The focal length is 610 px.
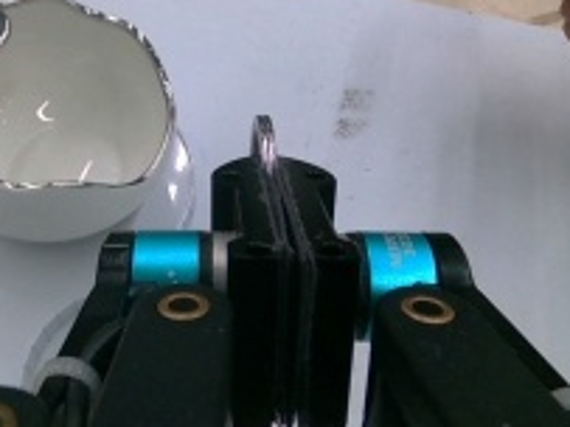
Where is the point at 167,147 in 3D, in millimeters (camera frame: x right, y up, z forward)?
(-62, 35, 314)

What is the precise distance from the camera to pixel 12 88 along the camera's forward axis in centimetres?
32.6

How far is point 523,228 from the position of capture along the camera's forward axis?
16.19 inches

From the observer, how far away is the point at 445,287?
0.087 metres

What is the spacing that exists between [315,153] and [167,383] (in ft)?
1.193

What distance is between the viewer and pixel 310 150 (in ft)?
1.368

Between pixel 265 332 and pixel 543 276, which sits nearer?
pixel 265 332

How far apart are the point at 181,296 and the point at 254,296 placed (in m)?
0.014

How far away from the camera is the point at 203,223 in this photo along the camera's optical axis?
370 millimetres

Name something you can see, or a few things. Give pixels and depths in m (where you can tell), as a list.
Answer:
- white egg-shell bowl [46, 144]: 0.346 m
- thin metal ring [262, 144]

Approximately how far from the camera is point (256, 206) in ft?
0.317

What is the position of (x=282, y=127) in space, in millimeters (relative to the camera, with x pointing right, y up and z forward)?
(-3, 60, 424)

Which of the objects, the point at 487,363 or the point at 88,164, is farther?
the point at 88,164

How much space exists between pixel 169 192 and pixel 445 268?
0.950 feet

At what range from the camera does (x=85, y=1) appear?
1.517 ft

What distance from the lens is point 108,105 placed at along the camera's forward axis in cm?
35.7

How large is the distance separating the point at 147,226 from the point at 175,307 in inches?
11.11

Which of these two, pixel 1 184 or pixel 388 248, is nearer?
pixel 388 248
